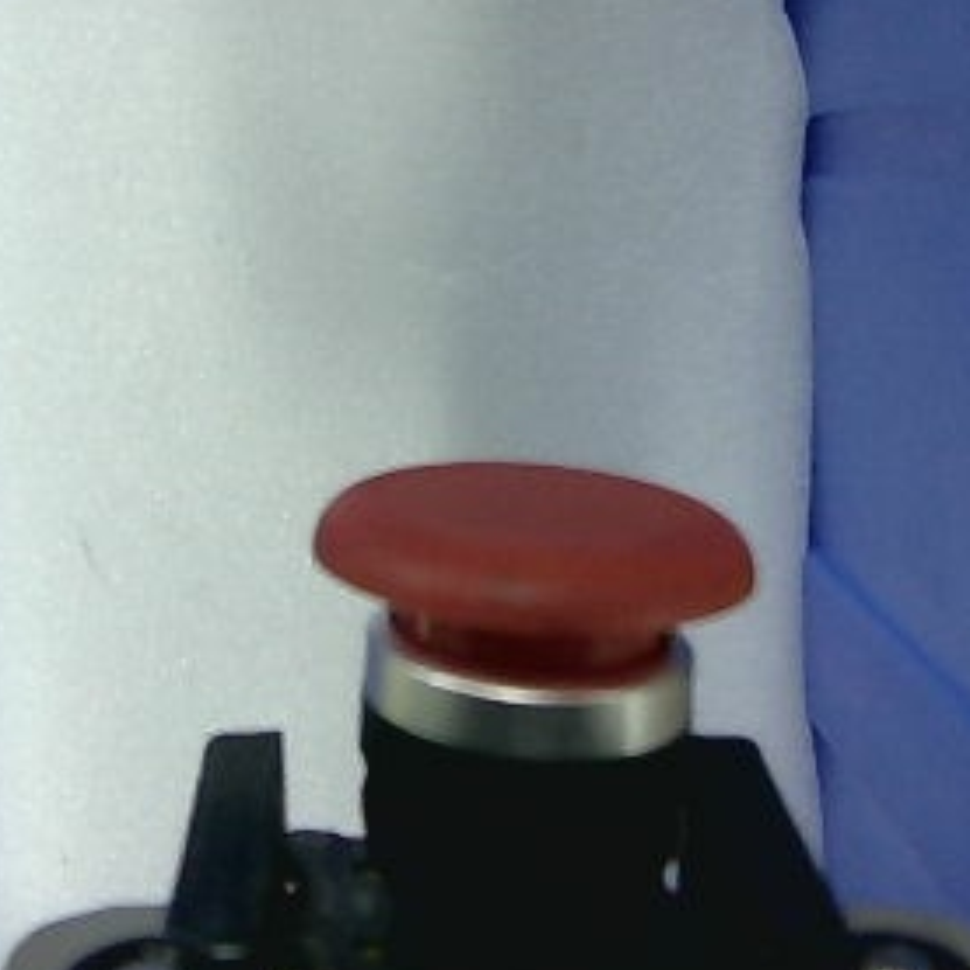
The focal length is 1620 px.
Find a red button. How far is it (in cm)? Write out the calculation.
Position in the image: (527, 572)
Edge pixels: (334, 572), (751, 572)
Span in pixels = 751 − 334 = 417 px
Actual span ≈ 3.4 cm
Distance = focal length × actual span ÷ span in pixels = 1620 × 3.4 ÷ 417 = 13.2 cm
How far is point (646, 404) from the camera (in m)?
0.311
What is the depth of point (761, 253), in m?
0.308
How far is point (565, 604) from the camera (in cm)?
12.6
